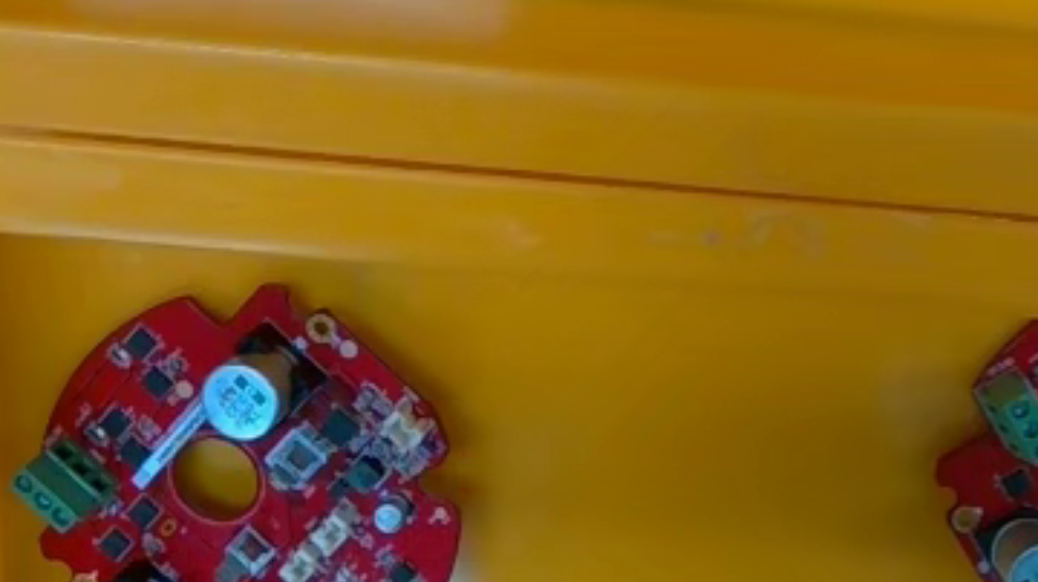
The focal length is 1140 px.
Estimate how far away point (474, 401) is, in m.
0.24
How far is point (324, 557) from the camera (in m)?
0.24
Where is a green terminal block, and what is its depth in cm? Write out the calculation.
Location: (59, 482)
Edges: (38, 458), (93, 513)
Span in pixels = √((93 - 38)² + (513 - 458)²) = 78 px
Real span ≈ 1.6 cm
Distance from the camera = focal length × real span / span in pixels = 1140 × 1.6 / 78 = 23.4 cm
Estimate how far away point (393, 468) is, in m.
0.23
